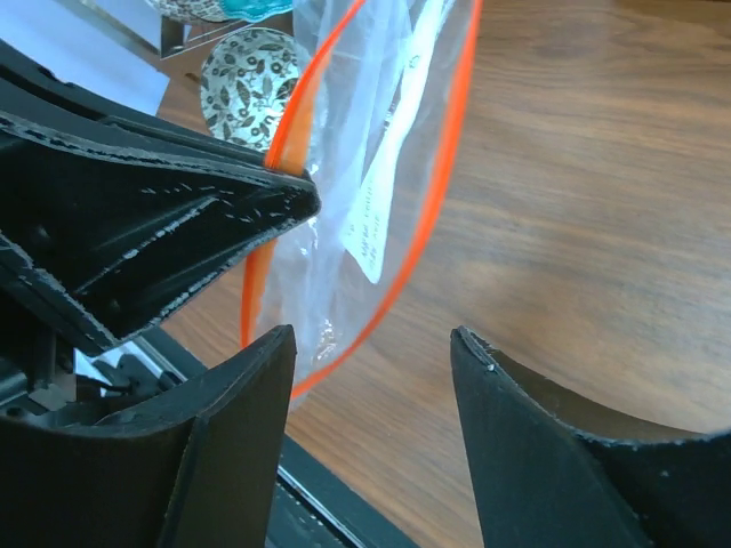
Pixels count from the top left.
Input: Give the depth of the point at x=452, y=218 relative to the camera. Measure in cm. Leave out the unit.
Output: 34.2
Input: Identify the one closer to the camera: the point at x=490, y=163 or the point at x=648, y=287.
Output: point at x=648, y=287
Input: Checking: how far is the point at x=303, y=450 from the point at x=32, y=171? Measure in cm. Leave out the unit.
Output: 31.8
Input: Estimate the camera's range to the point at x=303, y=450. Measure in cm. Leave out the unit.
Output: 37.6
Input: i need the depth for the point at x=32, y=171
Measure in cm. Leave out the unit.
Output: 10.7
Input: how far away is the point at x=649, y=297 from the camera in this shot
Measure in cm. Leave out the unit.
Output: 26.5
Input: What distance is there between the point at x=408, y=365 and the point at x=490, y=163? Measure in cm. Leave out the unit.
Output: 16.3
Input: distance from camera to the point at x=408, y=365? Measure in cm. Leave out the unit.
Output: 33.9
